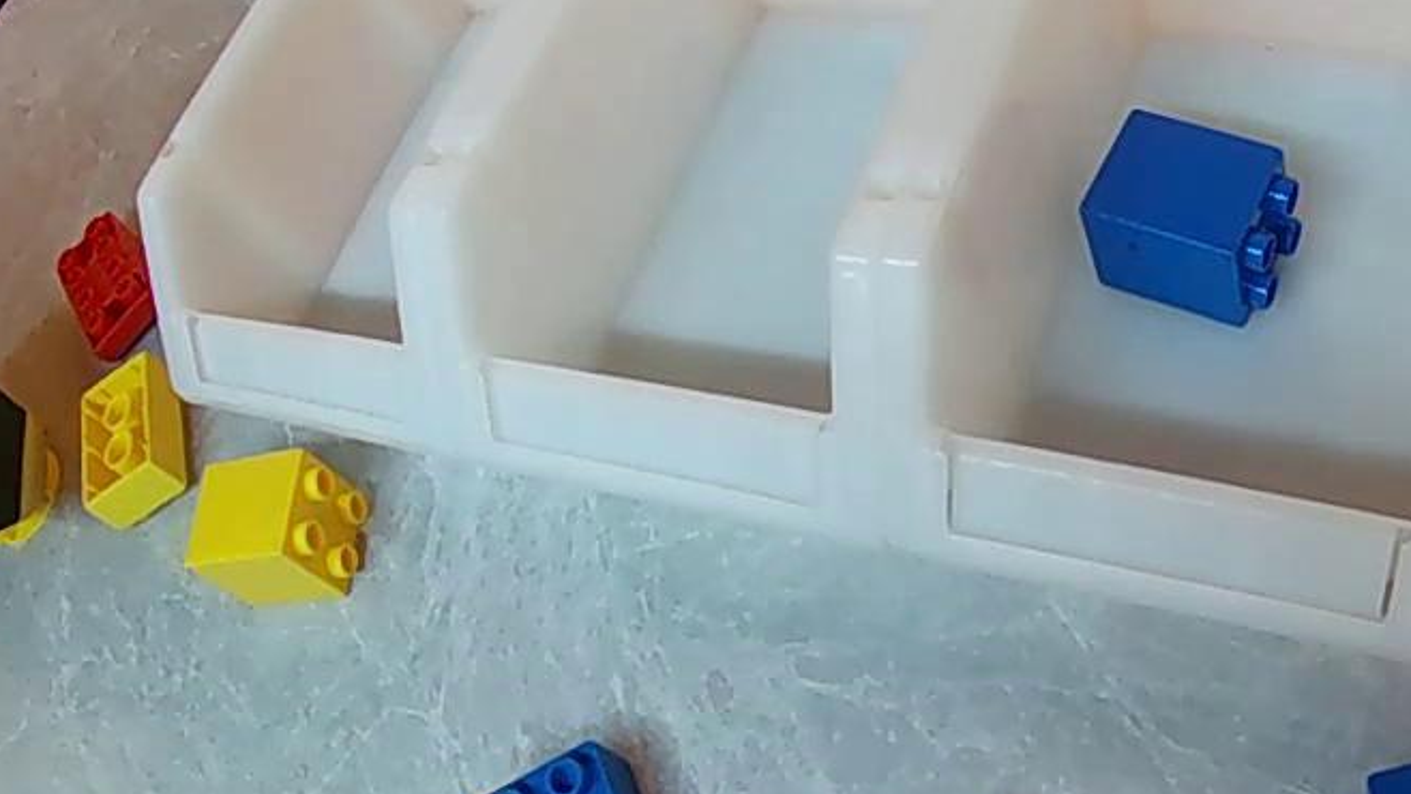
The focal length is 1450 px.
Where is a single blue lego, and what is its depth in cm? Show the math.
Pixel: (1184, 215)
Endpoints: (1165, 306), (1217, 128)
Apparent size = sqrt((1217 - 1165)^2 + (306 - 128)^2) = 185 px
Real size ≈ 4.4 cm
Distance = focal length * real size / apparent size = 1450 * 4.4 / 185 = 34.5 cm
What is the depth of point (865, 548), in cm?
34.0
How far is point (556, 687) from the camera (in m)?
0.35
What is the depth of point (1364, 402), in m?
0.32
